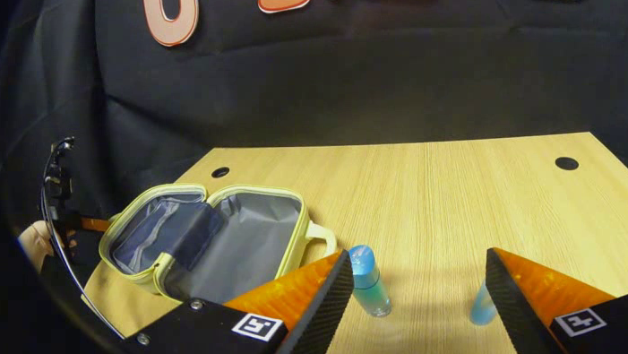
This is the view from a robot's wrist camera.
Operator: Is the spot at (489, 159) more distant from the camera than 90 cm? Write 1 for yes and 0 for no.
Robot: 0
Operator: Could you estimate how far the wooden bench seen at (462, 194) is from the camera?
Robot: Roughly 46.4 cm.
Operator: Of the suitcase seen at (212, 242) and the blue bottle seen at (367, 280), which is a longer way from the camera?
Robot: The suitcase.
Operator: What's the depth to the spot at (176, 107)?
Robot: Roughly 79.3 cm.
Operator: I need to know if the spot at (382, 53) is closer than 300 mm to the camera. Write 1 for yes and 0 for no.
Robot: 0
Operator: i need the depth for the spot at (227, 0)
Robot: Roughly 51.1 cm.
